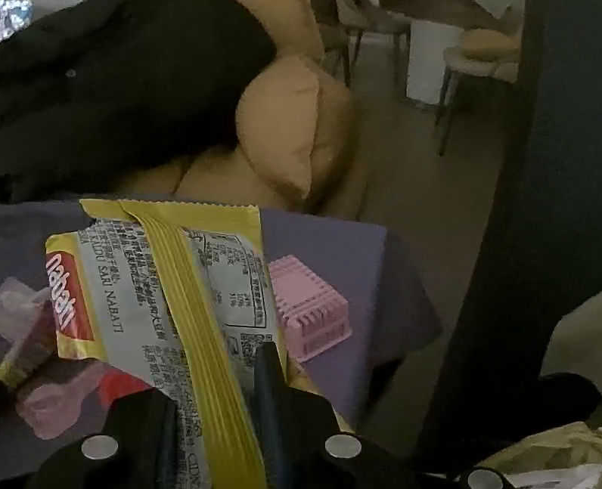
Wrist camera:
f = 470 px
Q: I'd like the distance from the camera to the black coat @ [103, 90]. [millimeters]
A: 652 mm
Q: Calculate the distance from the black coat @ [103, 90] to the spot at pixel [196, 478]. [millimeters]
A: 693 mm
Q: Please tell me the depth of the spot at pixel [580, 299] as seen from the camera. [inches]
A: 14.8 in
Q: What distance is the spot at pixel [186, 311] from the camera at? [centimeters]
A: 10.4 cm
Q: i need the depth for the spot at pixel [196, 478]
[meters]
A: 0.090 m
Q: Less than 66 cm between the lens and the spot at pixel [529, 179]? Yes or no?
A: Yes
